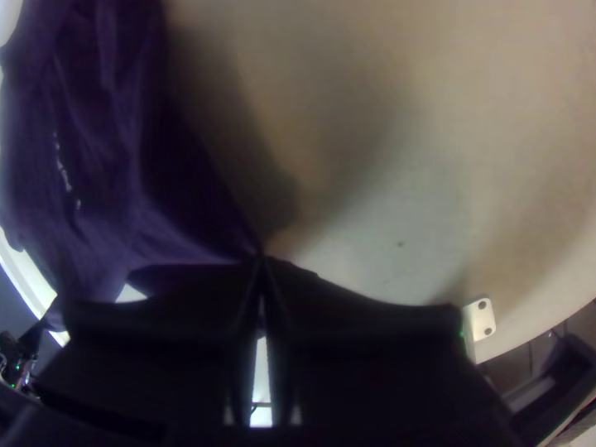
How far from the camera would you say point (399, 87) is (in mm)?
139

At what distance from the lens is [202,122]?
0.580ft

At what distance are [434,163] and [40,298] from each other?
90.2cm

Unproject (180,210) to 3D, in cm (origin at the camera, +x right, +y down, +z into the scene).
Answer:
(-8.8, -0.8, 20.2)

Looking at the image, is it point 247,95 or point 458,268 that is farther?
point 458,268

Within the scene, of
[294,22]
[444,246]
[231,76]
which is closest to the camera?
[294,22]

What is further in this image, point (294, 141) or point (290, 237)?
point (290, 237)

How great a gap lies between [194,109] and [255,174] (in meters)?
0.062

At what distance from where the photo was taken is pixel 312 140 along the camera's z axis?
6.57 inches

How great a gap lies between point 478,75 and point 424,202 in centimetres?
8.6

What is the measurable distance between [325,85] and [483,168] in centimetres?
11.1

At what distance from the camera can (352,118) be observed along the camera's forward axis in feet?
0.508

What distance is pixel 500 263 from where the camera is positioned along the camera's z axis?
0.578 ft

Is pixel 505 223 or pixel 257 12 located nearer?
pixel 257 12

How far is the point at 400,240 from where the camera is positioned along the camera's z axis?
187mm

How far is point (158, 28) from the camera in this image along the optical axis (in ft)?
0.482

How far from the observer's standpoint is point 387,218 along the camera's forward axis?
18.1cm

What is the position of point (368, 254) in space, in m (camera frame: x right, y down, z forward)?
(0.050, 0.023, 0.198)

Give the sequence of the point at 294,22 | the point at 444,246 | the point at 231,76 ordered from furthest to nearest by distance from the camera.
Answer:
the point at 444,246 → the point at 231,76 → the point at 294,22

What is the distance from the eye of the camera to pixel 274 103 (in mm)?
160

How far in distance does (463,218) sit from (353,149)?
3.47 inches

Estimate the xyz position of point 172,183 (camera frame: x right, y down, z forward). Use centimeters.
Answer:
(-9.3, -2.9, 19.7)

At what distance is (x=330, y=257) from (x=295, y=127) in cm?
9.5
